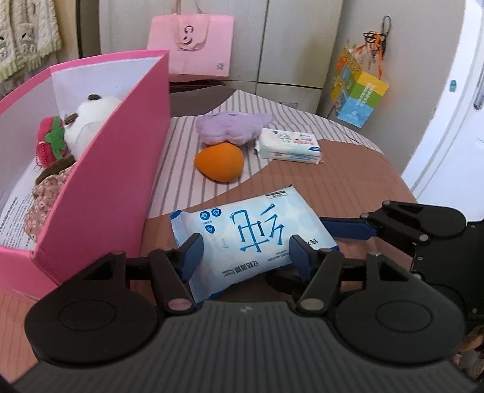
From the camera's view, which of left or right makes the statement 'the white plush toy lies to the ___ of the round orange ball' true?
left
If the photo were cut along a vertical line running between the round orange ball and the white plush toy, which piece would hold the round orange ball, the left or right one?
right
